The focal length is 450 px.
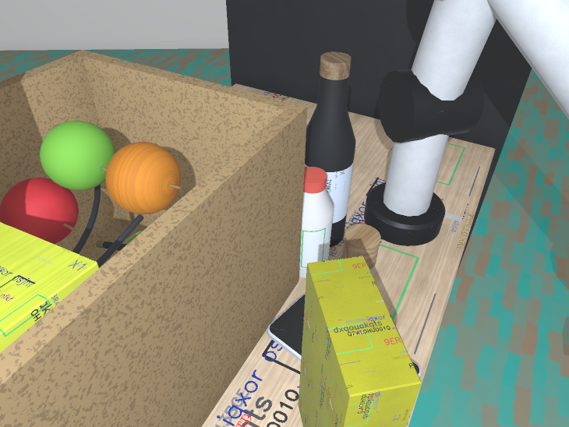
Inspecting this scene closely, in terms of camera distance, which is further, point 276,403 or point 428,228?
point 428,228

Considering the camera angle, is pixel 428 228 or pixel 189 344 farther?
pixel 428 228

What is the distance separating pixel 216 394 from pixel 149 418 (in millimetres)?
103

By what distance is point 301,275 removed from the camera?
52.7cm

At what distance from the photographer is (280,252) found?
0.439 metres

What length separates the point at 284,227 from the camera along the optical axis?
0.424m

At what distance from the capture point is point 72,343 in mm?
217

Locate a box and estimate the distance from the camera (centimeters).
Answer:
[352, 358], 23.9 centimeters

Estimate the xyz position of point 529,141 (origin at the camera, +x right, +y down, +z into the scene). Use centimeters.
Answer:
(120.5, -35.4, 219.5)

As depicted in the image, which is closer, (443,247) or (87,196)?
(87,196)

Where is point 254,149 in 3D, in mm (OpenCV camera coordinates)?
(-22, -47, 330)

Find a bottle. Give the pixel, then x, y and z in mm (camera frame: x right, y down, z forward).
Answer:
(333, 137), at (51, -80, 473)

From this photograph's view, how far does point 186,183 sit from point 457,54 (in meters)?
0.304

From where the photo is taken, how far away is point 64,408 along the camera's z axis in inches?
8.92

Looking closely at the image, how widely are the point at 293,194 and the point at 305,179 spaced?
4.5cm

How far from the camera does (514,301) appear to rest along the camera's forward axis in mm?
1421

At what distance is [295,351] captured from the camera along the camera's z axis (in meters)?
0.444

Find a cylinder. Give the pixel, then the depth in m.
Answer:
[362,243], 0.518 m

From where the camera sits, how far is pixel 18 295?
251 mm

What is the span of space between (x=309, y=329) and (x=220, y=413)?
0.152m
